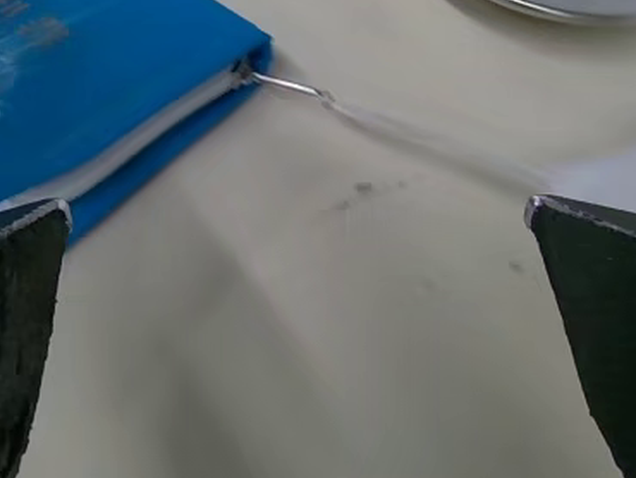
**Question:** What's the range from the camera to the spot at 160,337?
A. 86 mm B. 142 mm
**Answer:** B. 142 mm

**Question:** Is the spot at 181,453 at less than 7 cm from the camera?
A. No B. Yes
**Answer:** A. No

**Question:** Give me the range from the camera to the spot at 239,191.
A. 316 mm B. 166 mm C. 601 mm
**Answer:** B. 166 mm

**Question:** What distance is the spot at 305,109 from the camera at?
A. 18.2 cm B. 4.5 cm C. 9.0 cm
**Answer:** A. 18.2 cm

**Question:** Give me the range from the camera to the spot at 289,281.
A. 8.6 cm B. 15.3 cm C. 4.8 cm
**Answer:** B. 15.3 cm

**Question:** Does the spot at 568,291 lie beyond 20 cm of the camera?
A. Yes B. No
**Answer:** B. No

